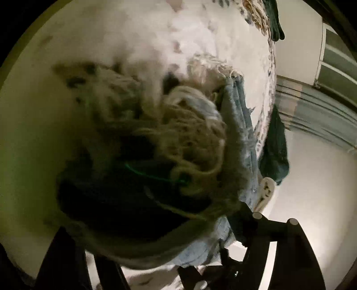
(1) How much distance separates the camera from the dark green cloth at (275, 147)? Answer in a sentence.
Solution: It's 98.6 cm away.
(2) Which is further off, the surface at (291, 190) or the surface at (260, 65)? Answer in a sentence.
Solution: My answer is the surface at (291, 190).
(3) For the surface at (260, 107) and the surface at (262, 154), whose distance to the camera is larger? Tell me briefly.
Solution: Looks like the surface at (262, 154).
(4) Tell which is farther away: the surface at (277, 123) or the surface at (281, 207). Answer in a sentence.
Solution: The surface at (281, 207) is more distant.
